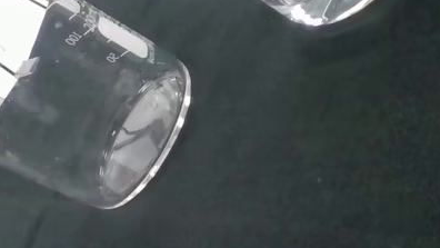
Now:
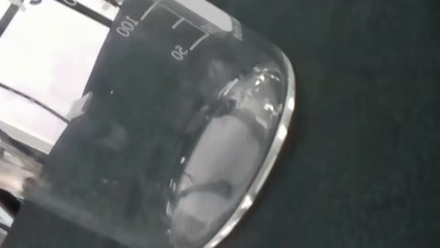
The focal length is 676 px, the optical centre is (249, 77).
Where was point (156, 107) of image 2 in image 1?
[92, 102]
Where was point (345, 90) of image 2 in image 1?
[222, 98]
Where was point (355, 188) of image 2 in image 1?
[217, 169]
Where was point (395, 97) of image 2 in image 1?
[247, 111]
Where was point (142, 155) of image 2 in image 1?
[81, 134]
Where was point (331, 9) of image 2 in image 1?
[224, 31]
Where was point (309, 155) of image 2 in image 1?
[196, 141]
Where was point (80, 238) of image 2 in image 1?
[32, 179]
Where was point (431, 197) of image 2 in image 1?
[252, 180]
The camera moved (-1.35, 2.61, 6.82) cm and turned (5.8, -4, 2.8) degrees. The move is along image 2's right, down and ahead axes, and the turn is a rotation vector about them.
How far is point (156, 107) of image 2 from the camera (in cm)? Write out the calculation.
Same point in image 1: (92, 102)
Lens distortion: small
Without the rotation = (92, 102) rotated by (-5.8, 4, -2.8) degrees = (143, 177)
Shift in y = 177 - 107 = 70 px
Pixels from centre = 177 - 77 = 100 px
Depth = (focal length * move down - pixels from centre * move ahead) / shift = (676 * 2.61 - 100 * 6.82) / 70 = (1764.36 - 682) / 70 = 1082.36 / 70 = 15.5 cm
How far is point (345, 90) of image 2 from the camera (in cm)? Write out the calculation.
Same point in image 1: (222, 98)
Lens distortion: small
Without the rotation = (222, 98) rotated by (-5.8, 4, -2.8) degrees = (272, 167)
Shift in y = 167 - 90 = 77 px
Pixels from centre = 167 - 77 = 90 px
Depth = (focal length * move down - pixels from centre * move ahead) / shift = (676 * 2.61 - 90 * 6.82) / 77 = (1764.36 - 613.8) / 77 = 1150.56 / 77 = 14.9 cm
